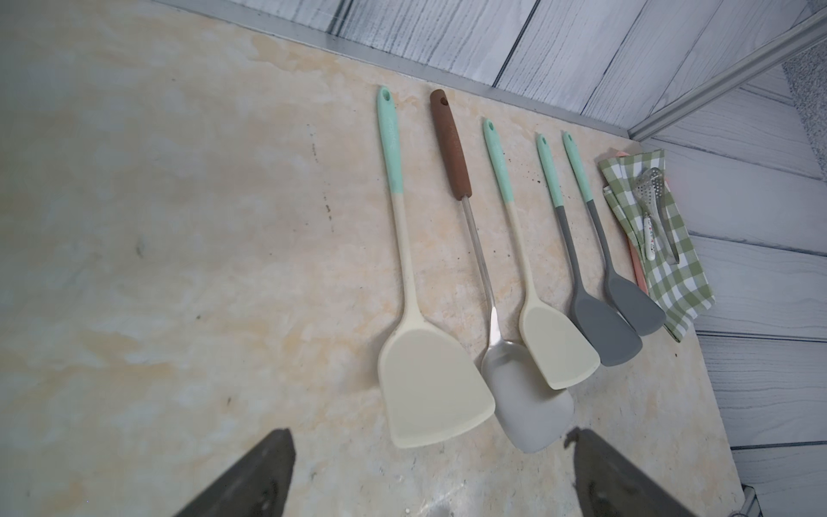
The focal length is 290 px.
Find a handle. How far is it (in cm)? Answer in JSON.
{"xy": [440, 110], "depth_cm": 32.3}
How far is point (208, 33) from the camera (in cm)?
23.0
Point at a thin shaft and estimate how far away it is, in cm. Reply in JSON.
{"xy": [495, 336], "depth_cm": 31.2}
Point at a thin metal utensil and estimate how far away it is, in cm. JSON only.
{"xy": [535, 410], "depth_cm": 28.1}
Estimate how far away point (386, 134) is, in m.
0.29
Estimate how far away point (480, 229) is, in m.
0.34
